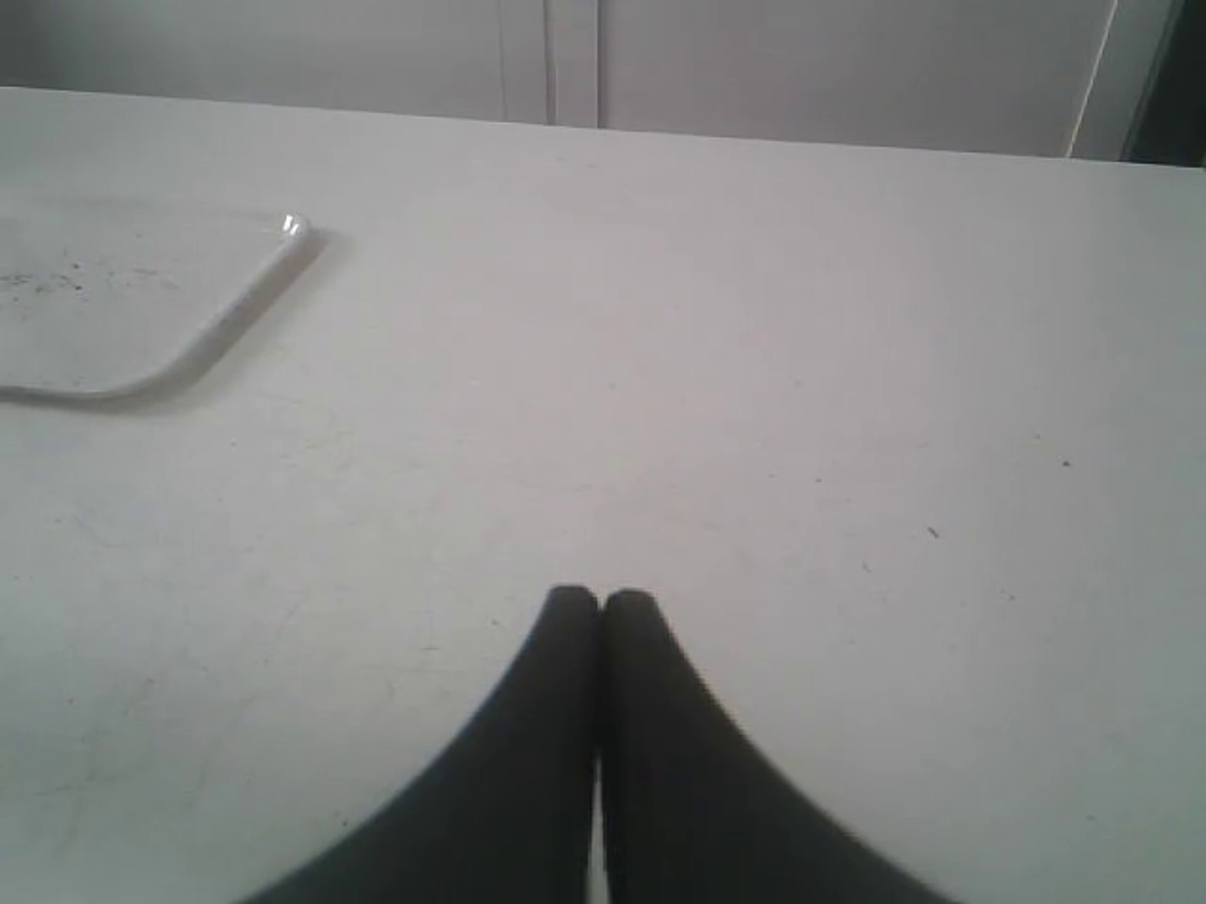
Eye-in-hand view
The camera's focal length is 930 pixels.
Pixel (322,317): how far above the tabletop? ~0.0 cm
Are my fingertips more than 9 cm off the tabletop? Yes
